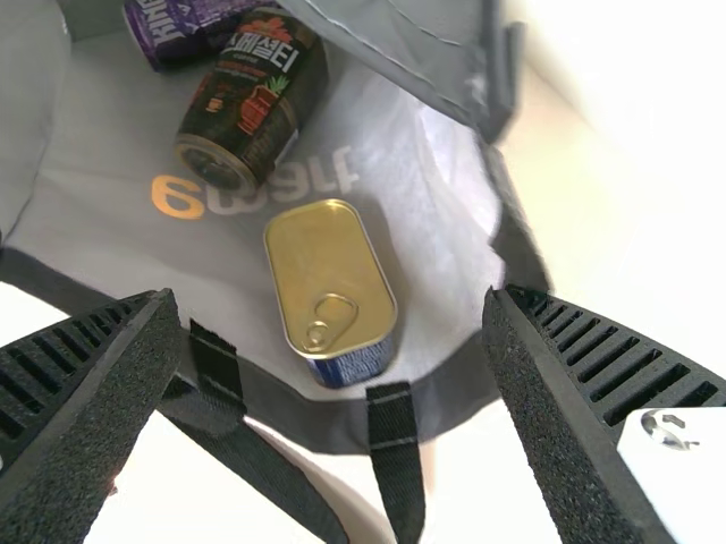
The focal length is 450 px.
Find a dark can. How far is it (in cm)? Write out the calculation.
Pixel: (252, 102)
Opposite edges: (209, 73), (298, 130)
Apparent span = √((298 - 209)² + (130 - 73)²) = 106 px
True span ≈ 6.8 cm
Depth = focal length · true span / apparent span = 450 · 6.8 / 106 = 28.9 cm
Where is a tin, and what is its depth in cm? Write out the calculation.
Pixel: (323, 255)
Opposite edges: (302, 205), (362, 382)
Apparent span = √((362 - 302)² + (382 - 205)²) = 187 px
True span ≈ 10.7 cm
Depth = focal length · true span / apparent span = 450 · 10.7 / 187 = 25.7 cm
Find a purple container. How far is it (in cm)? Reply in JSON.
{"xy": [187, 23], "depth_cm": 35.1}
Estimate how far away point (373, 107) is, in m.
0.34
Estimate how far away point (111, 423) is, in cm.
8.1
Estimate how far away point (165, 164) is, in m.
0.33
